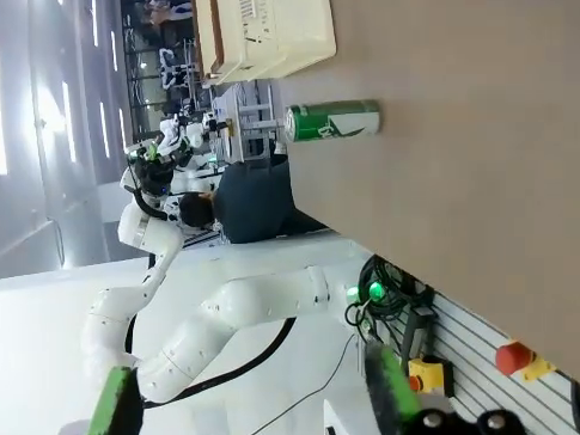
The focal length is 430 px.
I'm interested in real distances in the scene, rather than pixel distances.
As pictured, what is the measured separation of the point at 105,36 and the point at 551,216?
689.8 cm

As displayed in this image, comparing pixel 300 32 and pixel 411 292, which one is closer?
pixel 300 32

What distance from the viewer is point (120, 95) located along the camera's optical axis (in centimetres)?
617.2

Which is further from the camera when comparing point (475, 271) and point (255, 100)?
point (255, 100)

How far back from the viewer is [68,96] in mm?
4555

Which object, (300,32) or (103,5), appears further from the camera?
(103,5)

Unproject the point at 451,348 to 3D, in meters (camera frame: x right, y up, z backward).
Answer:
(0.302, -0.237, -0.731)

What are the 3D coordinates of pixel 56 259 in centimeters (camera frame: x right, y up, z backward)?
(-238.9, -41.4, -394.2)

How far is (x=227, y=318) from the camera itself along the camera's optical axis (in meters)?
0.911

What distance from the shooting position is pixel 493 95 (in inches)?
14.67

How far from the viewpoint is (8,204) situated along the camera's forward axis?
2.944 meters

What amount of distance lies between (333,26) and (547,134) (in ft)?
1.584

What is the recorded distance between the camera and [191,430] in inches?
77.73

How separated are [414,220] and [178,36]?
21.802ft

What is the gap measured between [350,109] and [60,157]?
4541mm

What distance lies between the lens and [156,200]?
3.592 feet

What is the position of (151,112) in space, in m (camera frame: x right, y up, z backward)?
(-2.130, 1.653, -6.309)

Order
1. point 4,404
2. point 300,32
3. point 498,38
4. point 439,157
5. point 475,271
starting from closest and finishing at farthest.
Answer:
point 498,38 → point 475,271 → point 439,157 → point 300,32 → point 4,404

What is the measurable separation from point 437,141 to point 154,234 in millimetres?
828

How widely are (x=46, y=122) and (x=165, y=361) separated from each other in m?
3.929

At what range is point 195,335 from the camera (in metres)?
0.906

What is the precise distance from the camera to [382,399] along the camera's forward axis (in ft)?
0.388

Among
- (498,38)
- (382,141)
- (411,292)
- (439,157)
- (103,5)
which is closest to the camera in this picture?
(498,38)
